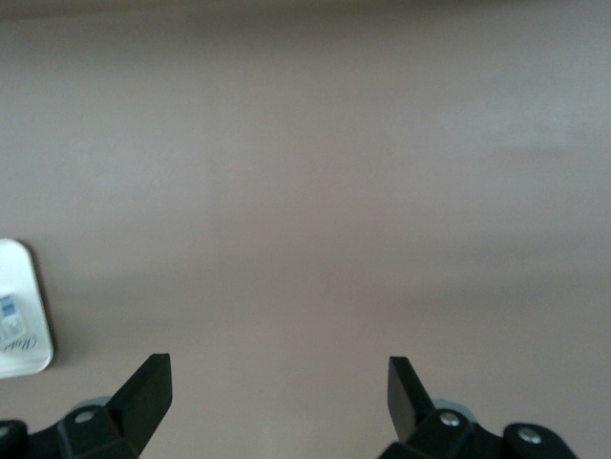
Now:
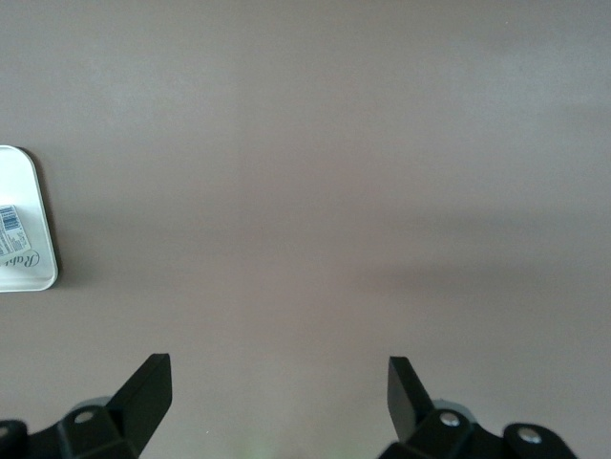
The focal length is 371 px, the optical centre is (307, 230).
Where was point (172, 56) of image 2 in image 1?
[147, 147]
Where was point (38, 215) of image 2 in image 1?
[34, 299]
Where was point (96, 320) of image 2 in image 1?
[92, 396]
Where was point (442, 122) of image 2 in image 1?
[394, 177]
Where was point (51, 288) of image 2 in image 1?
[47, 368]
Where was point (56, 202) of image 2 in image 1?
[51, 285]
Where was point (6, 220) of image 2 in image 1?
[4, 308]
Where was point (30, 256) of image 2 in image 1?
[27, 339]
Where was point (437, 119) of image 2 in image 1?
[389, 174]
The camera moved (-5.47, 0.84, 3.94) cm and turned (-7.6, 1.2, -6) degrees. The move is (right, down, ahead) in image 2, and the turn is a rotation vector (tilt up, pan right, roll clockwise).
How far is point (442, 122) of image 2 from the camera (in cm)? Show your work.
In image 1: (394, 177)
Lens distortion: small
Corrected for the turn = (394, 177) rotated by (7.6, -1.2, 6) degrees = (396, 135)
Shift in x = 396 - 442 = -46 px
Pixels from centre = 396 - 307 = 89 px
Depth = (focal length · move right - pixels from centre · move ahead) / shift = (371 · (-5.47) - 89 · 3.94) / (-46) = (-2029.37 - 350.66) / (-46) = -2380.03 / (-46) = 51.7 cm
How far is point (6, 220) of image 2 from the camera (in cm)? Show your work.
In image 1: (4, 308)
Lens distortion: small
Corrected for the turn = (4, 308) rotated by (7.6, -1.2, 6) degrees = (-9, 226)
Shift in x = -9 - 6 = -15 px
Pixels from centre = -9 - 307 = -316 px
Depth = (focal length · move right - pixels from centre · move ahead) / shift = (371 · (-5.47) - (-316) · 3.94) / (-15) = (-2029.37 - (-1245.04)) / (-15) = -784.33 / (-15) = 52.3 cm
